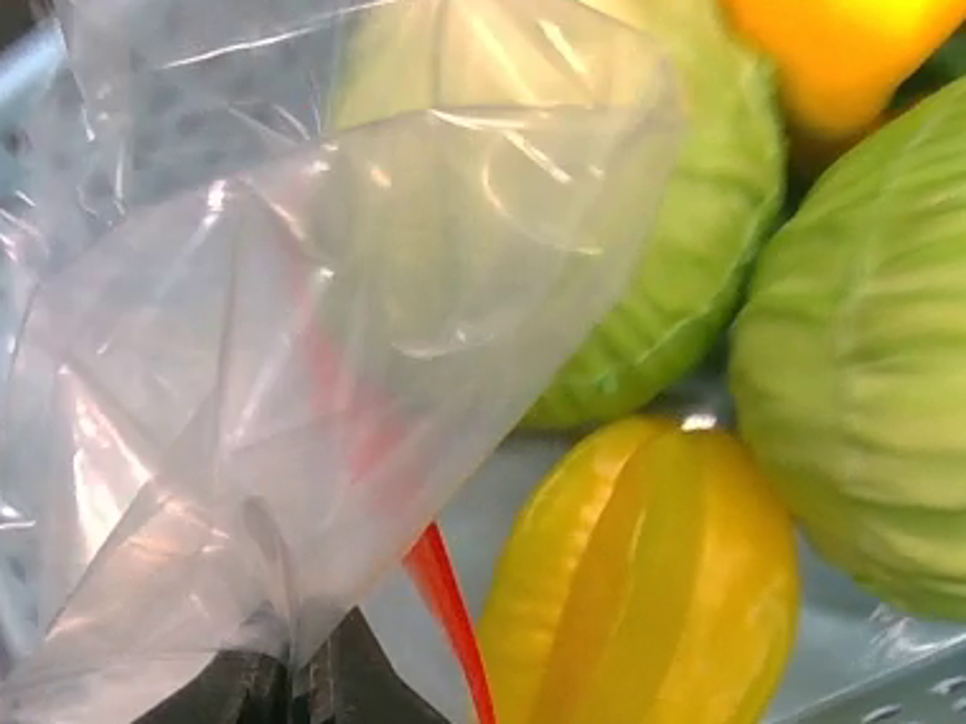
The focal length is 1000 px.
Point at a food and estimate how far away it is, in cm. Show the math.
Location: (641, 608)
Edge pixels: (494, 585), (796, 585)
Span in pixels = 796 - 494 = 302 px
Physical span ≈ 6.1 cm
Distance = focal length * physical span / span in pixels = 1000 * 6.1 / 302 = 20.2 cm
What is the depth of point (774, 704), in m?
0.234
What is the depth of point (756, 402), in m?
0.176
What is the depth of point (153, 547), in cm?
16.0
